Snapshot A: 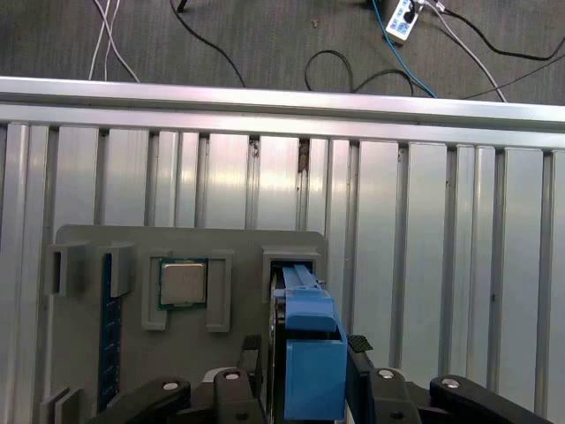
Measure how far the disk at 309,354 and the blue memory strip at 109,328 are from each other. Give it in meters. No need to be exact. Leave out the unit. 0.19
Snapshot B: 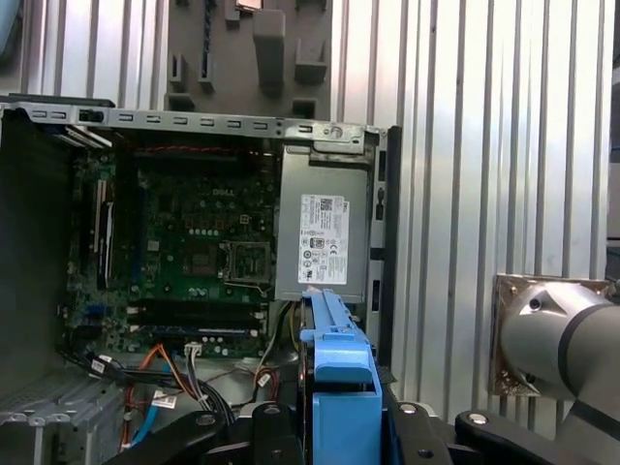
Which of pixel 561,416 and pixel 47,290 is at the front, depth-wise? pixel 47,290
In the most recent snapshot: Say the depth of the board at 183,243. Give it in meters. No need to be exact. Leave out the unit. 0.47
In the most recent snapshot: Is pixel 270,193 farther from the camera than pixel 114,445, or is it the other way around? pixel 270,193
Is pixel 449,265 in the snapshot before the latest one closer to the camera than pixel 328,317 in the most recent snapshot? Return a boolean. False
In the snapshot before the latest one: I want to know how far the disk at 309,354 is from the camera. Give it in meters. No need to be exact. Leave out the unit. 0.12
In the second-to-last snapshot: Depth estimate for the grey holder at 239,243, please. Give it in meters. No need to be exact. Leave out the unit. 0.27
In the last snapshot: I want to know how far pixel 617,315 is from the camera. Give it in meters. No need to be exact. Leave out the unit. 0.39
